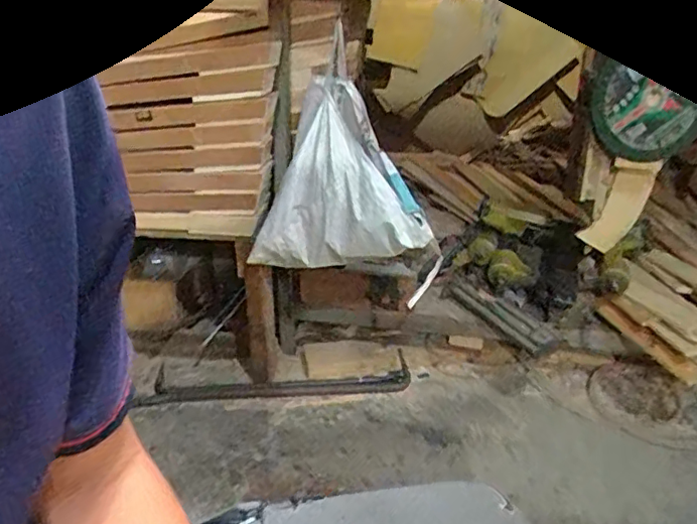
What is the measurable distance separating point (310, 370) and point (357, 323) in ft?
0.453

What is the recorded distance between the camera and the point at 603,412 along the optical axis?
3.512ft

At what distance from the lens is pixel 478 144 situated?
8.241 feet

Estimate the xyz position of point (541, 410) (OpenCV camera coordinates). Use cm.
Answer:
(37.9, 29.2, 114.7)

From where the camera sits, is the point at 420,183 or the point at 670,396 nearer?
the point at 670,396

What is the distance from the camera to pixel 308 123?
1.045 meters

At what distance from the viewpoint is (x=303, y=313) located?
1.215 meters

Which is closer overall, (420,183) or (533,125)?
(420,183)

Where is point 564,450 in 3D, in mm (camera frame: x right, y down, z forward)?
(379, 332, 1025)

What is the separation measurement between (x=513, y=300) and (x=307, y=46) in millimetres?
634

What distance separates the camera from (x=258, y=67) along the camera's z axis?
99.8 centimetres

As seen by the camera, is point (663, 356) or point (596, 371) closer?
point (663, 356)

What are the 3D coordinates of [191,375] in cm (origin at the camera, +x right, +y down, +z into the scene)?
(-32.6, 23.6, 121.4)

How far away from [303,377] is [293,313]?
0.135m

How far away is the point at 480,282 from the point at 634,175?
374mm

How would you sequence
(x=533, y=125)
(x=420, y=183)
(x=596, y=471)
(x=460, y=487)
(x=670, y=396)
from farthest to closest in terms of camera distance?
1. (x=533, y=125)
2. (x=420, y=183)
3. (x=670, y=396)
4. (x=596, y=471)
5. (x=460, y=487)

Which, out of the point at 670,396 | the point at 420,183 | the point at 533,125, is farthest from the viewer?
the point at 533,125

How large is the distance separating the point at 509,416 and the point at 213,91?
780 mm

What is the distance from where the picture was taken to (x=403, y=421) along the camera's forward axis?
1.077 meters

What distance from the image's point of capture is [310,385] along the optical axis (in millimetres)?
1155

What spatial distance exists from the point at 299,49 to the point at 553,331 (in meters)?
0.713

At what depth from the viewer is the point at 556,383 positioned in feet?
3.828

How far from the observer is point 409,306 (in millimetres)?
1160
